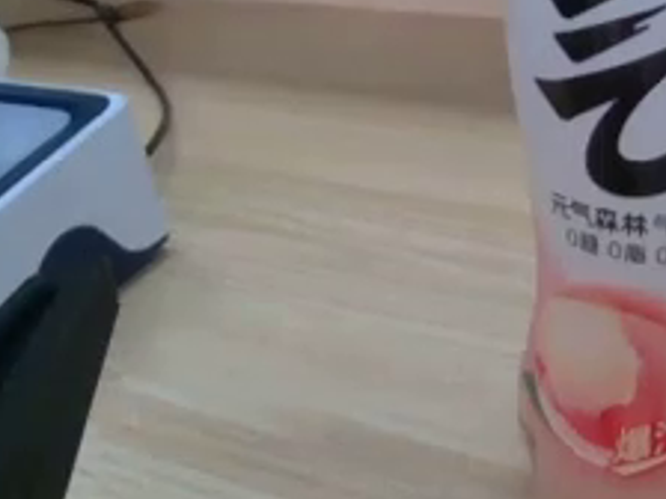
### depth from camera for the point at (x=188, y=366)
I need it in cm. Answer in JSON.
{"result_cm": 36.1}

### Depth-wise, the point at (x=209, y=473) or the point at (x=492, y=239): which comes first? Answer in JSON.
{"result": "point at (x=209, y=473)"}

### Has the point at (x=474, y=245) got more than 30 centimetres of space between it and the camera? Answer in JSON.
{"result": true}

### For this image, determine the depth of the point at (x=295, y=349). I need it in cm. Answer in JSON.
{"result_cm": 36.0}

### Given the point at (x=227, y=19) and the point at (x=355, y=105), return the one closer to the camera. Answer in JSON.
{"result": "point at (x=355, y=105)"}

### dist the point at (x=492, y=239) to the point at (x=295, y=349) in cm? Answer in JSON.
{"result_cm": 9.8}

